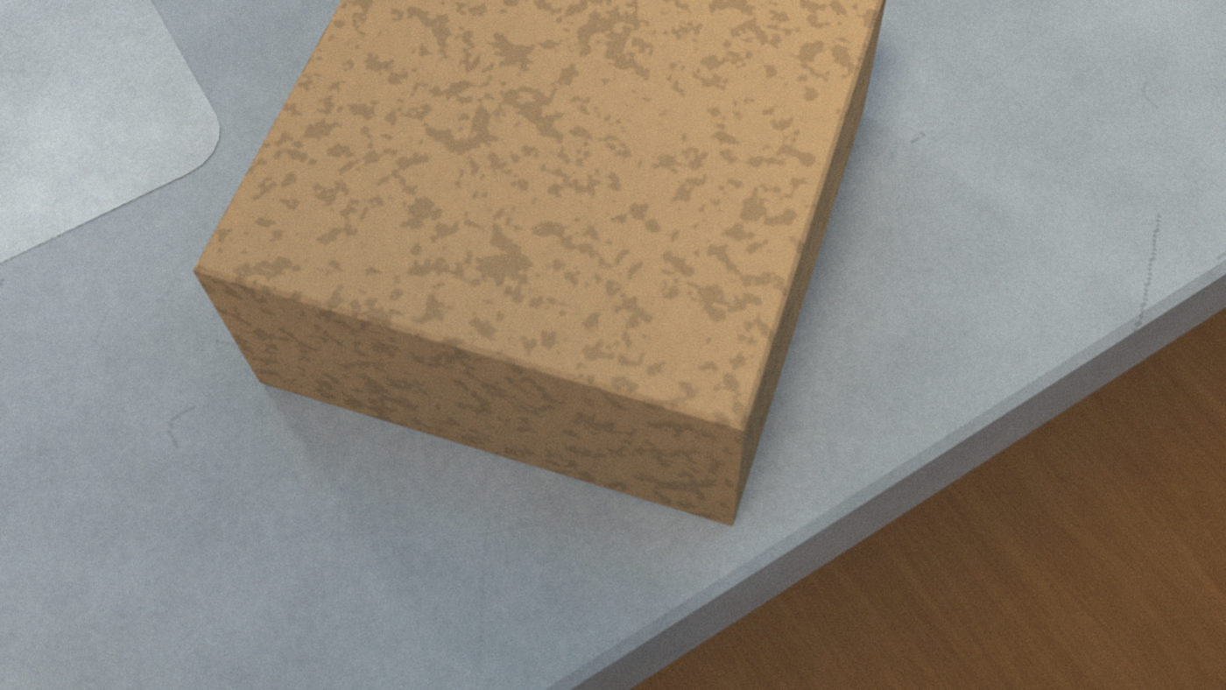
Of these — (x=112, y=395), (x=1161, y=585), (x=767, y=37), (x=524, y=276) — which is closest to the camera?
(x=524, y=276)

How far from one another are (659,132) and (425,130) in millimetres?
41

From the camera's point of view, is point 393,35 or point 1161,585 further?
point 1161,585

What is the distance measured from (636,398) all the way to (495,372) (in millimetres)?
25

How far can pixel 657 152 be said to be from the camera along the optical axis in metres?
0.237

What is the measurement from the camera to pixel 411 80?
24.6 centimetres

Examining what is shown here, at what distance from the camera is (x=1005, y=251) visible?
27.7 centimetres

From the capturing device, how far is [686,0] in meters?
0.252

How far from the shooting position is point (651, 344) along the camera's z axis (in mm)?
220

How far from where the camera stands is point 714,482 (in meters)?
0.236

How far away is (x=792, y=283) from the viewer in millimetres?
228

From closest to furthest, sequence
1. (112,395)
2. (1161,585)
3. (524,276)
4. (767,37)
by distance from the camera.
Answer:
(524,276) → (767,37) → (112,395) → (1161,585)

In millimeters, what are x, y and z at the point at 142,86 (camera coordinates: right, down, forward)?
(-104, -57, 304)

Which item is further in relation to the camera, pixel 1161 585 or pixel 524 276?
pixel 1161 585

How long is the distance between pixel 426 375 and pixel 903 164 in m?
0.114

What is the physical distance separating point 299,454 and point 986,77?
16.5 cm

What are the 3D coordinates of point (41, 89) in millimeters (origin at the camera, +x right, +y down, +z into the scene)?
(-126, -56, 304)

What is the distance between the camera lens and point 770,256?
226mm

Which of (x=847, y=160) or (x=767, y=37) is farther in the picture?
(x=847, y=160)

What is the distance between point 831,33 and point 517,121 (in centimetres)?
5.9

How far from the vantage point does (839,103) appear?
0.240 metres

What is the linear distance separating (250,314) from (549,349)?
0.056m

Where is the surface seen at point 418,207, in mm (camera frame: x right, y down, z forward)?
(-33, -23, 233)
